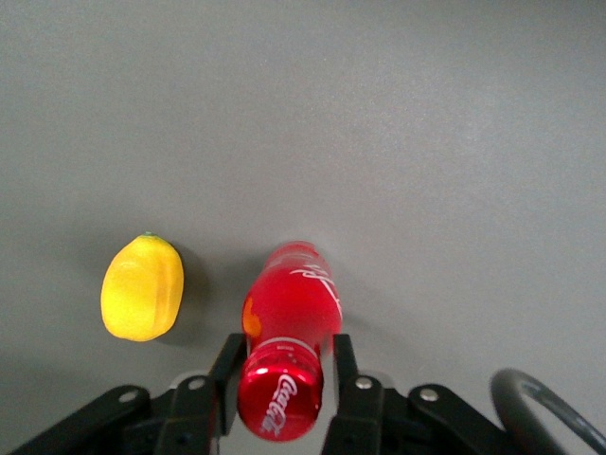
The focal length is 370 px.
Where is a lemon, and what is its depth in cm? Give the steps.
Pixel: (142, 291)
Opposite edges: (129, 340), (156, 235)
Size in pixels = √((156 − 129)² + (340 − 235)²) = 108 px
Actual size ≈ 7.5 cm
Depth = focal length × actual size / size in pixels = 370 × 7.5 / 108 = 25.7 cm
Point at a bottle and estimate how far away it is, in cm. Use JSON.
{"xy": [291, 312], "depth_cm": 14.7}
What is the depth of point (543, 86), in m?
0.276
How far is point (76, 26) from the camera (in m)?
0.266
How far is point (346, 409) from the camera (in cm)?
9.2
